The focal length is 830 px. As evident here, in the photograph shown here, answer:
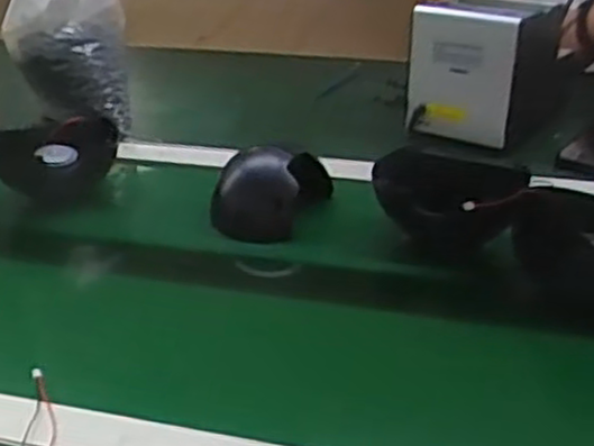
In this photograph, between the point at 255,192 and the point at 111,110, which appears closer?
the point at 255,192

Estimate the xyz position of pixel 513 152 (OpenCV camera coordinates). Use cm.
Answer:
(23.1, -7.5, 89.5)

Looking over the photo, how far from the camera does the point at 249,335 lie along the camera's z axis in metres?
0.873

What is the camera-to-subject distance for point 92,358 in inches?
36.96

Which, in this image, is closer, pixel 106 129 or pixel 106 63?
pixel 106 129

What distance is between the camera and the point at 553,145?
3.031 feet

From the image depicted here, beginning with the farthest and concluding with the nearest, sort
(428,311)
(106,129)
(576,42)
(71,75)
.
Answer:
(576,42)
(71,75)
(106,129)
(428,311)

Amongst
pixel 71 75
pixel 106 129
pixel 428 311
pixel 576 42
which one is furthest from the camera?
pixel 576 42

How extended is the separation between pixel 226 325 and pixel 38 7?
16.06 inches

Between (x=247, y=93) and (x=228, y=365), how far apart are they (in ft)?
1.444

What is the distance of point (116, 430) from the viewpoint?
0.531 meters

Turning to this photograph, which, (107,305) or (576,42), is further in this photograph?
(576,42)

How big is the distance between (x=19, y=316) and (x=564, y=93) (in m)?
0.682

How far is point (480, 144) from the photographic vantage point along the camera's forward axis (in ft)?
2.981

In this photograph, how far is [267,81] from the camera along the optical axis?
1.181 meters

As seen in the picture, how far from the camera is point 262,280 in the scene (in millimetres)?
848

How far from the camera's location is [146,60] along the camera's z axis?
126.9 centimetres

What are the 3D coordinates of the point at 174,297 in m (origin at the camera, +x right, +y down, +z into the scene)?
(-0.133, 0.080, 0.895)

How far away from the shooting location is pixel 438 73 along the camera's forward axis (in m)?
0.930

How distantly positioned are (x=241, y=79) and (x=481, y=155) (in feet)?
1.399

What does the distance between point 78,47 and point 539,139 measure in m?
0.526

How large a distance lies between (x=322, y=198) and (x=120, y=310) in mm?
264

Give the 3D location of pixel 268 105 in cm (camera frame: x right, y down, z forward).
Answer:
(-3.8, -16.1, 113.3)
